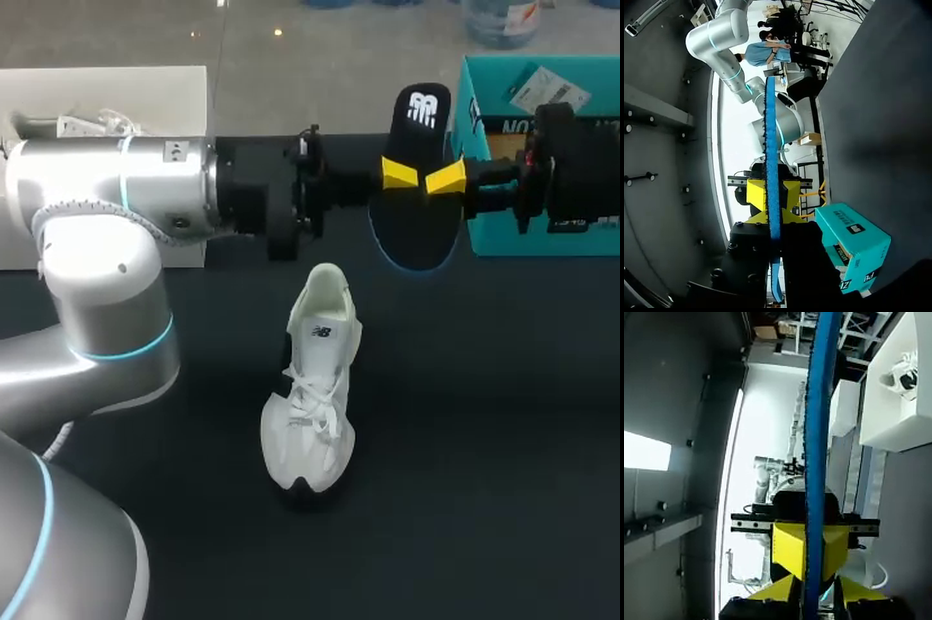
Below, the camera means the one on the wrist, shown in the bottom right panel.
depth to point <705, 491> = 476 centimetres
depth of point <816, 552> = 8 centimetres
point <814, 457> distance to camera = 8 centimetres
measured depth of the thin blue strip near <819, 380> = 7 centimetres
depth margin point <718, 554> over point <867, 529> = 452 centimetres
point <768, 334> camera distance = 441 centimetres
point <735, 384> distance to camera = 485 centimetres
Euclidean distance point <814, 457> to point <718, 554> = 516 centimetres
